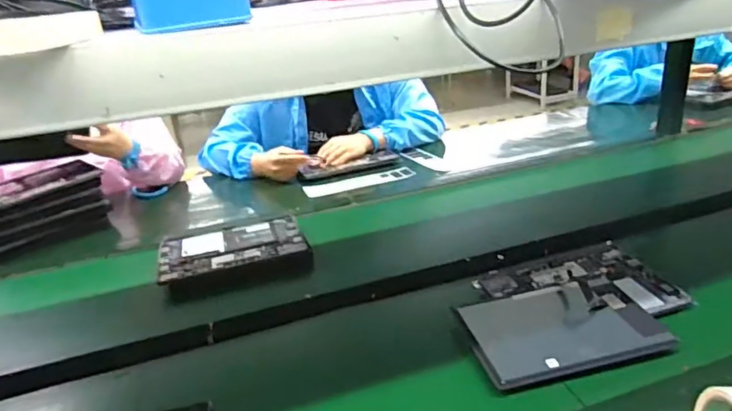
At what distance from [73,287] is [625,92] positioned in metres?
1.689

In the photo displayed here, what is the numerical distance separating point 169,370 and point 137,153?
64.6 cm

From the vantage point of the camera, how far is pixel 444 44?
0.384 metres

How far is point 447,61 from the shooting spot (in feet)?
1.271

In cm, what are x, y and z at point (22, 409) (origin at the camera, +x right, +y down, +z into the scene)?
(-43.8, 26.1, 69.5)

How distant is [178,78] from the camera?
0.342 m

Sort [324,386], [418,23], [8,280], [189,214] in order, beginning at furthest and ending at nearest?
[189,214] > [8,280] > [324,386] > [418,23]

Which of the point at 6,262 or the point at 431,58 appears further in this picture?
the point at 6,262

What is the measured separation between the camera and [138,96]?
1.114 feet

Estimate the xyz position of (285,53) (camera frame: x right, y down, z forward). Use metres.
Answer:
(-0.055, -0.104, 0.365)

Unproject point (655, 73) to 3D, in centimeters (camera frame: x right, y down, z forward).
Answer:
(89.4, -41.0, 164.6)

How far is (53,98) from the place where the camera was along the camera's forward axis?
0.327 metres

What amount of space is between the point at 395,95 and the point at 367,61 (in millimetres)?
1169

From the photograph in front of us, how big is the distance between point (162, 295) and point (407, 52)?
0.698 metres

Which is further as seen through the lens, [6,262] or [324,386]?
[6,262]

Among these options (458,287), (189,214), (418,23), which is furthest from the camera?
(189,214)

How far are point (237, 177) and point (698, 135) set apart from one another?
1.247m

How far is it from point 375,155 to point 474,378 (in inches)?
32.25

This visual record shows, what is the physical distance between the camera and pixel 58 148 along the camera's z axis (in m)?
1.162

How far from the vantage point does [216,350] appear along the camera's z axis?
0.775 m

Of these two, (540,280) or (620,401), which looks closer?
(620,401)

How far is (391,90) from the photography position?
152.2cm

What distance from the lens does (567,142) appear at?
1462mm
